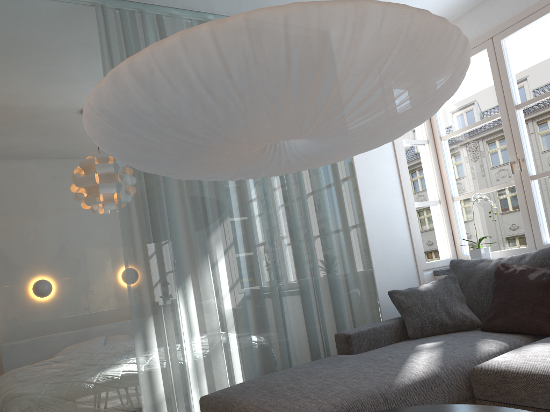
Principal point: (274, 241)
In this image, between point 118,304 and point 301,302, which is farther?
point 301,302

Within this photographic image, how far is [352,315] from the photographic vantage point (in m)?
3.40

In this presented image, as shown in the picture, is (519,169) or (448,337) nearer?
(448,337)

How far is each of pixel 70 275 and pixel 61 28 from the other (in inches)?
55.1

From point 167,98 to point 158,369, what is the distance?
1761 mm

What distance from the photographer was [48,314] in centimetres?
244

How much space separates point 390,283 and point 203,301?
4.97 feet

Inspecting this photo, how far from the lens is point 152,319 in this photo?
2699 mm

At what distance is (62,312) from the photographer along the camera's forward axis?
2473 millimetres

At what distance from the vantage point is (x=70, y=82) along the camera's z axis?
2667 mm

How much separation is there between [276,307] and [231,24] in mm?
2148

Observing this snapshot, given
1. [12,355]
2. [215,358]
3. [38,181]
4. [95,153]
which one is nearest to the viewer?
[12,355]

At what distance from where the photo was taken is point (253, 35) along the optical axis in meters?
1.21

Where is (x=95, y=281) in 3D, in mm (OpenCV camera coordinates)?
(-974, 216, 2575)

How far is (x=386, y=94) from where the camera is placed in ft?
4.94

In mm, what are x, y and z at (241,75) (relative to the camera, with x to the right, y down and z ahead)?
(-91, -451, 1286)

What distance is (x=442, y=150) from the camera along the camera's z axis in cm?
406

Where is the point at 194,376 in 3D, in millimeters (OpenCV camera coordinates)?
(-468, 789, 2770)

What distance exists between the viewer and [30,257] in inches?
96.0

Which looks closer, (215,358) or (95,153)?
(95,153)

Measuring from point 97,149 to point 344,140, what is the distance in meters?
1.54

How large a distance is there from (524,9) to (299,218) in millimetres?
2152

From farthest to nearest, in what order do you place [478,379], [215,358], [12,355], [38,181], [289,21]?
[215,358]
[38,181]
[12,355]
[478,379]
[289,21]
